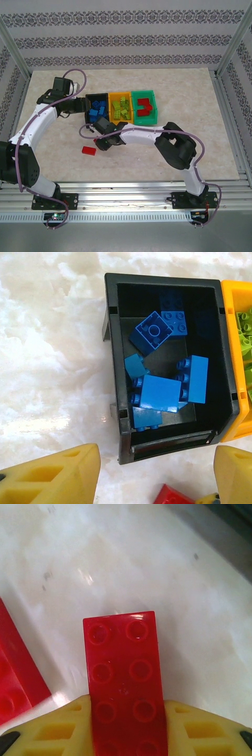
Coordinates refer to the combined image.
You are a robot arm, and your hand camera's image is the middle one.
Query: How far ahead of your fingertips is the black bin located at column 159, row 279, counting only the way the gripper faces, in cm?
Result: 15.0 cm
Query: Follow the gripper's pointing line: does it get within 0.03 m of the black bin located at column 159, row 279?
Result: nope
